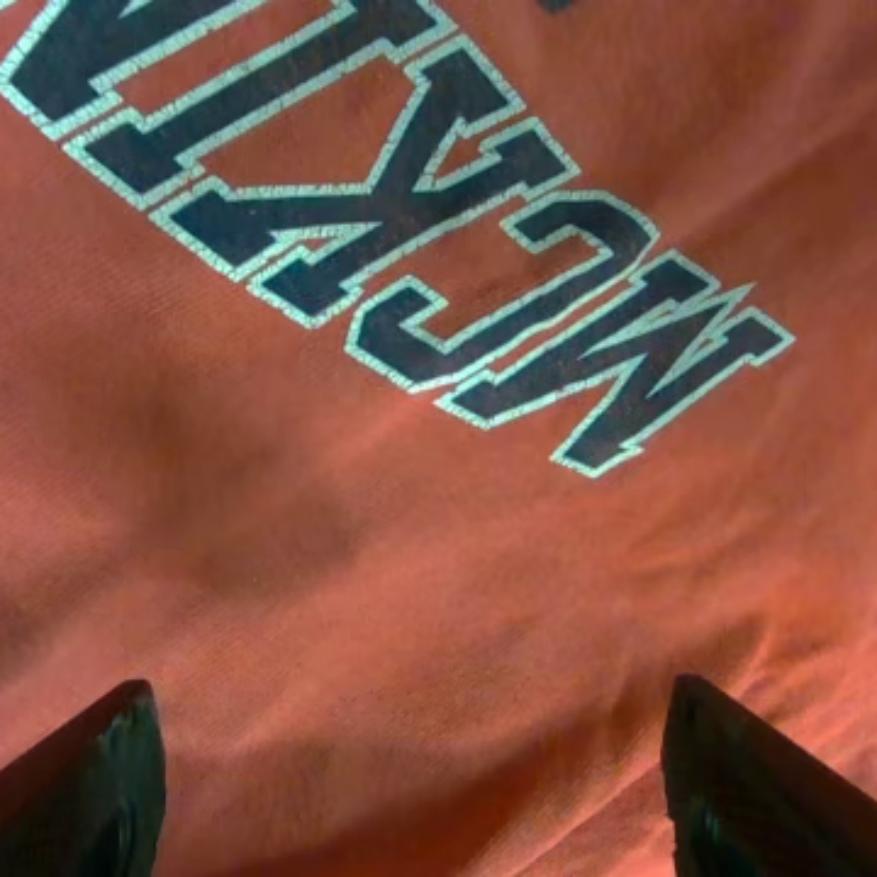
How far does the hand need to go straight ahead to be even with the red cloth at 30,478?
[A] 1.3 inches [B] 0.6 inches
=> [B]
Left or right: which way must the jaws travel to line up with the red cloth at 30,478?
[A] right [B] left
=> [B]
